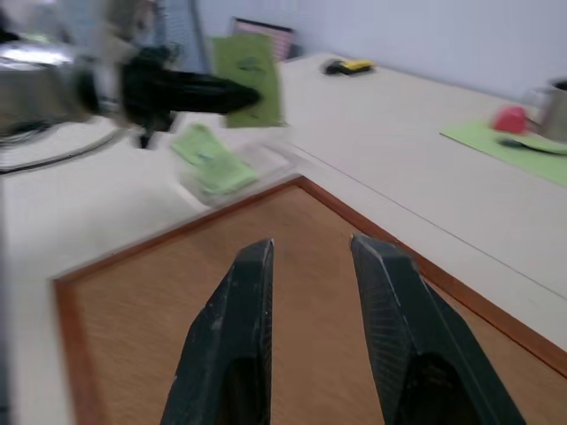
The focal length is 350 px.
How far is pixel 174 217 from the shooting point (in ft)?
1.28

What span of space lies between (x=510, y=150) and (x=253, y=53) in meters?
0.40

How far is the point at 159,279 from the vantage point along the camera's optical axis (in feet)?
1.02

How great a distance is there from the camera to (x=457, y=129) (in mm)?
526

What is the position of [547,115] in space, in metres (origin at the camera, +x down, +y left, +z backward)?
(-0.139, -0.374, -0.486)

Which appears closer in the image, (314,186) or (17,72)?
(17,72)

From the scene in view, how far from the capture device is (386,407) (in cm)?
7.2

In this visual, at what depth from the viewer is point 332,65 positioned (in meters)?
0.76

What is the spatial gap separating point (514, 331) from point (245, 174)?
12.48 inches

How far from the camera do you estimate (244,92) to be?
0.27 meters

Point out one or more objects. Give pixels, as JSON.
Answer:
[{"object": "clear box", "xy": [225, 168]}]

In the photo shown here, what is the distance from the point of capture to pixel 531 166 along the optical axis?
0.44 metres

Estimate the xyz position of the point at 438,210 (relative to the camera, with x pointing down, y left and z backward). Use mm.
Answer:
(-4, -171, -379)

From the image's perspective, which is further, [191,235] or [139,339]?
[191,235]

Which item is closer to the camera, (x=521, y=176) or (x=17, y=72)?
(x=17, y=72)

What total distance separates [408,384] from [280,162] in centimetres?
42.0

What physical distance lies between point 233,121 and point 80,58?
12.6 cm

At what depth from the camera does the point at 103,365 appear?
0.25 metres
